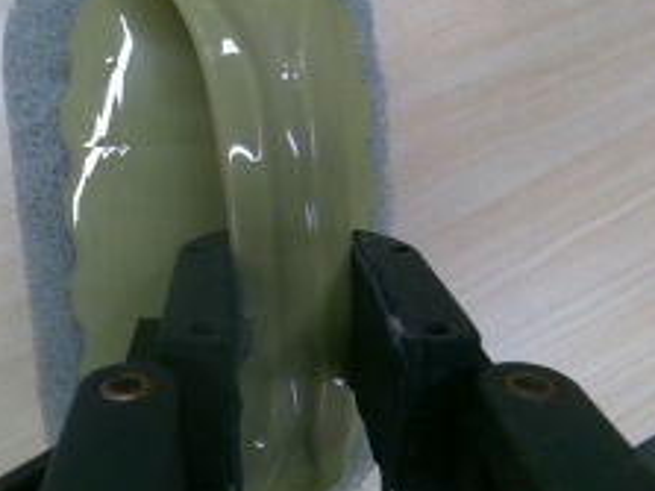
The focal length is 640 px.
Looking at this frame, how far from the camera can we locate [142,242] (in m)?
0.12

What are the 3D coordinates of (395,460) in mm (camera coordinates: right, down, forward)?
(8, 27, 83)

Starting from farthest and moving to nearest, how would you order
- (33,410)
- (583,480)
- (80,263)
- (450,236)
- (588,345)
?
(588,345)
(450,236)
(33,410)
(80,263)
(583,480)

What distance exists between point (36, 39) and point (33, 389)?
0.11 meters

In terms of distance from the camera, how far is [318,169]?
102 millimetres

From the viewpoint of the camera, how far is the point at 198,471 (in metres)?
0.08

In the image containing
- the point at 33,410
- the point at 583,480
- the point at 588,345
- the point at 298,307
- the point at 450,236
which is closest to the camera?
the point at 583,480

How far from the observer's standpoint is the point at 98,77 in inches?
4.58

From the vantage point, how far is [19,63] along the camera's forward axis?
0.397ft

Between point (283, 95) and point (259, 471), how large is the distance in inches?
2.44

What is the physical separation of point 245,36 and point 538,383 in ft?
0.21

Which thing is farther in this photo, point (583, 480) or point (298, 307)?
point (298, 307)

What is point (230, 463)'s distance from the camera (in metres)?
0.08

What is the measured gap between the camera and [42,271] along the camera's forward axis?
4.92 inches

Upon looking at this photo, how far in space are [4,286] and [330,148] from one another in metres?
0.12

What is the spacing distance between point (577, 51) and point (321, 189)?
0.15m

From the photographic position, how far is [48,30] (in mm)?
122

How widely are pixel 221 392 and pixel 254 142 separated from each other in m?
0.04

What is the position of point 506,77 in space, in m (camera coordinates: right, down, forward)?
(0.056, -0.054, 0.215)

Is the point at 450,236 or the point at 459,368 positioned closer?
the point at 459,368

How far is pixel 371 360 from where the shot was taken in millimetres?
92

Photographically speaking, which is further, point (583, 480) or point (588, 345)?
point (588, 345)

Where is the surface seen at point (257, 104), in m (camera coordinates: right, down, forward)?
(-0.011, -0.021, 0.096)
